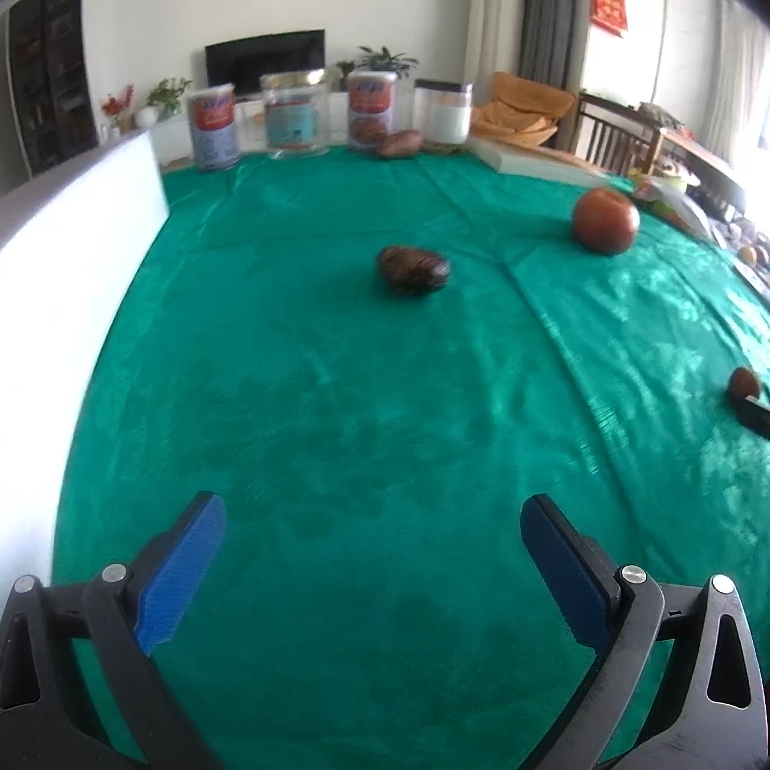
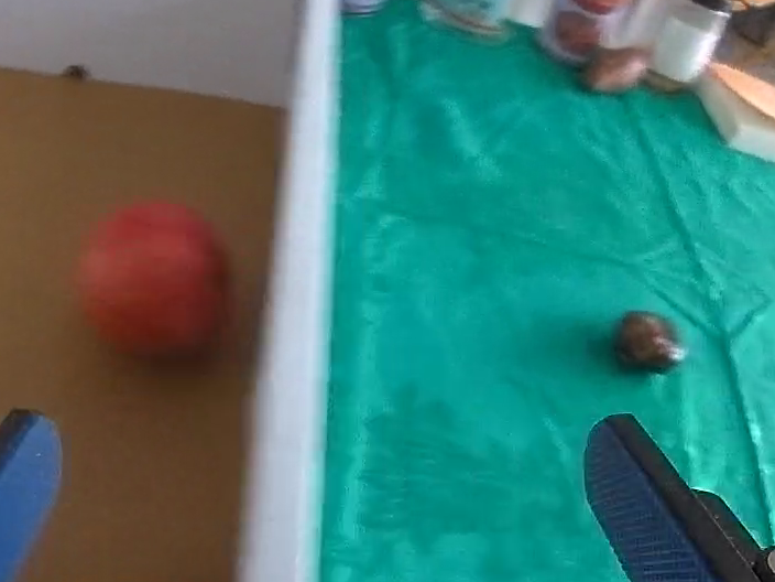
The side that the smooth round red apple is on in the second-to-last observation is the right.
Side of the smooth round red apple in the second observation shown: left.
